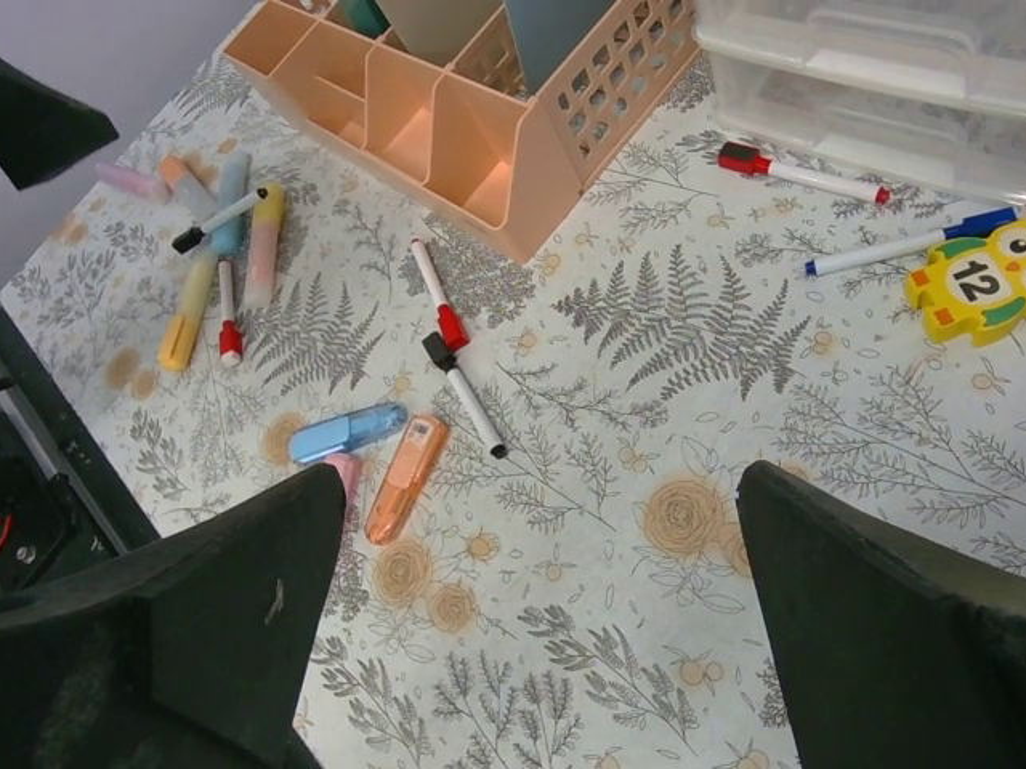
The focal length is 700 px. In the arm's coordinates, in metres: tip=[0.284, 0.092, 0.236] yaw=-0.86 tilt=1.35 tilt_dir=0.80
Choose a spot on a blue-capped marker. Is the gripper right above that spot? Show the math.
Blue-capped marker: pixel (978, 225)
Where the gripper would land: (716, 621)
Offset right in the image ≈ 0.159 m
Offset up in the image ≈ 0.188 m
Image right, in the arm's axes = (cos(yaw), sin(yaw)) = (cos(-0.86), sin(-0.86)) = (0.652, -0.758)
Image up, in the arm's axes = (-sin(yaw), cos(yaw)) = (0.758, 0.652)
Move = offset right * image right + offset up * image up = 0.159 * (0.652, -0.758) + 0.188 * (0.758, 0.652) = (0.246, 0.002) m
New position = tip + move = (0.284, 0.092) + (0.246, 0.002) = (0.530, 0.094) m
Length of the move = sqrt(0.246^2 + 0.002^2) = 0.246 m
Lined up (within 0.02 m)? 0.246 >= 0.02, so no
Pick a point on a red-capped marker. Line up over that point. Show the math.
Red-capped marker: pixel (738, 159)
Where the gripper would land: (716, 621)
Offset right in the image ≈ 0.046 m
Offset up in the image ≈ 0.273 m
Image right, in the arm's axes = (cos(yaw), sin(yaw)) = (cos(-0.86), sin(-0.86)) = (0.652, -0.758)
Image up, in the arm's axes = (-sin(yaw), cos(yaw)) = (0.758, 0.652)
Move = offset right * image right + offset up * image up = 0.046 * (0.652, -0.758) + 0.273 * (0.758, 0.652) = (0.237, 0.143) m
New position = tip + move = (0.284, 0.092) + (0.237, 0.143) = (0.521, 0.235) m
Length of the move = sqrt(0.237^2 + 0.143^2) = 0.277 m
Lined up before the move (within 0.02 m)? 0.277 >= 0.02, so no
